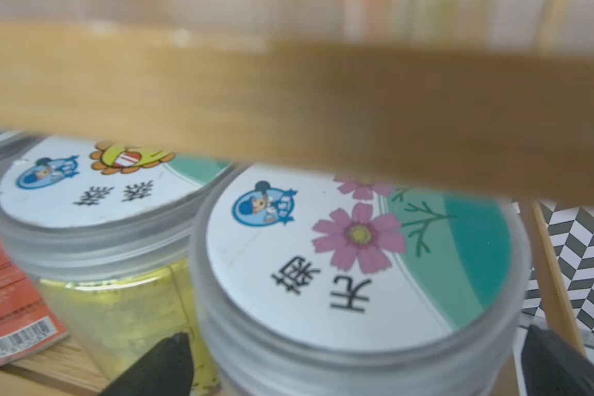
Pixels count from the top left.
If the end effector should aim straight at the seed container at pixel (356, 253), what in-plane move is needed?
Right by 0.4 cm, then up by 3.1 cm

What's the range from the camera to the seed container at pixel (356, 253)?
8.2 cm

